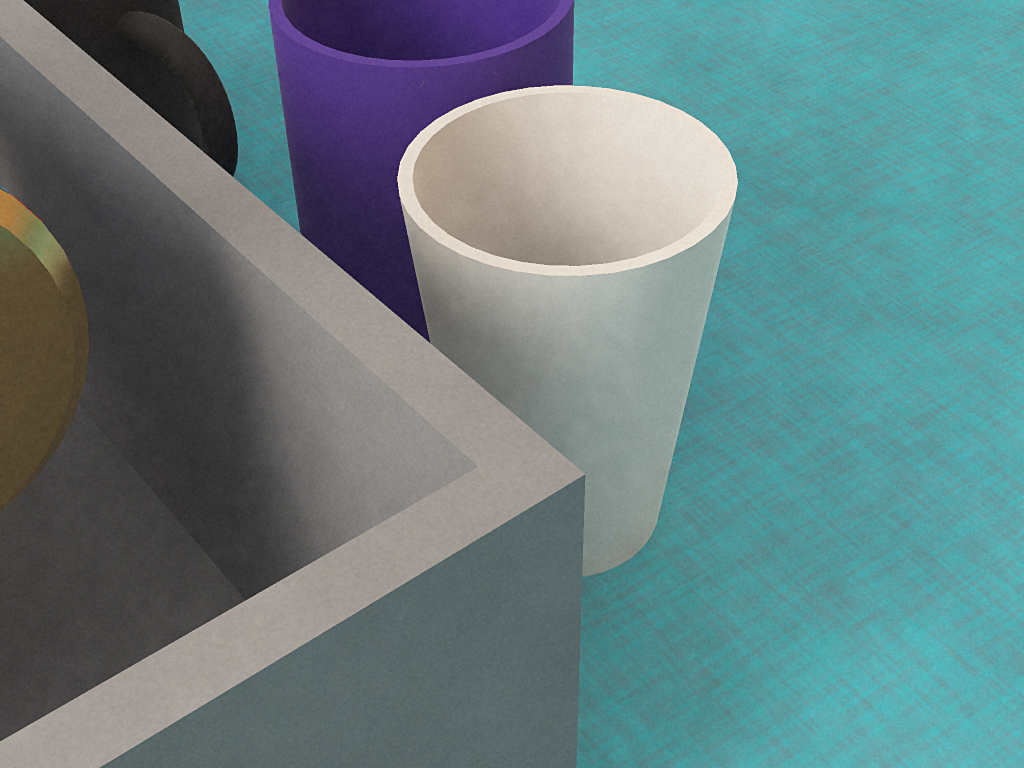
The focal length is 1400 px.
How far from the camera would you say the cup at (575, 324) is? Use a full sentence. The camera sees the cup at (575, 324) at a depth of 10.5 inches.
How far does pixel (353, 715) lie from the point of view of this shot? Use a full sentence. Pixel (353, 715) appears at a camera distance of 7.2 inches.
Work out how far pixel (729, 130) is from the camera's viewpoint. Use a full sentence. In camera coordinates, pixel (729, 130) has a depth of 18.7 inches.
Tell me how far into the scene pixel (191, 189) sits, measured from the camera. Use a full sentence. Looking through the camera, pixel (191, 189) is about 9.5 inches away.
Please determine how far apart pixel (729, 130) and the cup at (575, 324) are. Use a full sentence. A straight line from pixel (729, 130) to the cup at (575, 324) would be 9.1 inches long.
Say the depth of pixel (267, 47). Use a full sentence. Measured from the camera, pixel (267, 47) is 20.6 inches away.
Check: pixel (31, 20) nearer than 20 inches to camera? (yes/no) yes
